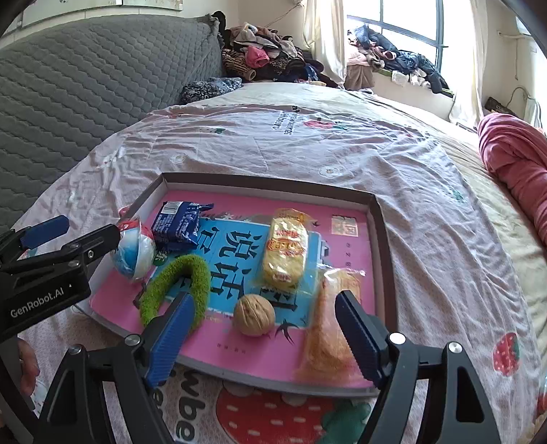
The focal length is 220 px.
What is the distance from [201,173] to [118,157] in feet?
1.013

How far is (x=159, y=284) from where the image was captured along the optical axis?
180mm

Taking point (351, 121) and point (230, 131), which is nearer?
point (230, 131)

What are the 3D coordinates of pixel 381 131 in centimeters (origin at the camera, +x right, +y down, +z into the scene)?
(30.4, -25.7, 53.3)

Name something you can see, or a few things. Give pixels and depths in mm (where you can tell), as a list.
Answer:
- walnut [254,314]: 155 mm
- shallow tray [385,256]: 197 mm
- green ring [182,282]

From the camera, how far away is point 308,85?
1.184m

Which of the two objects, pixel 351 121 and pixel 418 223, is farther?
pixel 351 121

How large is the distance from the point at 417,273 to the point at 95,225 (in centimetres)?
44.6

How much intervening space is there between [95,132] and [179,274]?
2.322 ft

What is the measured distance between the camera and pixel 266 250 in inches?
7.87

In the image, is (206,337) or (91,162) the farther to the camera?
(91,162)

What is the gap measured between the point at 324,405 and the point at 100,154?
2.192ft

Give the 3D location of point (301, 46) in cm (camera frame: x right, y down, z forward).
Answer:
(29.4, -177.2, 169.7)

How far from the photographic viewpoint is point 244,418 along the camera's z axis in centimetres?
11.5

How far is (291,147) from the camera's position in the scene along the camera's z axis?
39.3 cm

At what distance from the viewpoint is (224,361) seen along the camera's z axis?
0.148m

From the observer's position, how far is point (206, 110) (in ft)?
2.045

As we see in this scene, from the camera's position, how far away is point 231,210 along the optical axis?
0.912ft
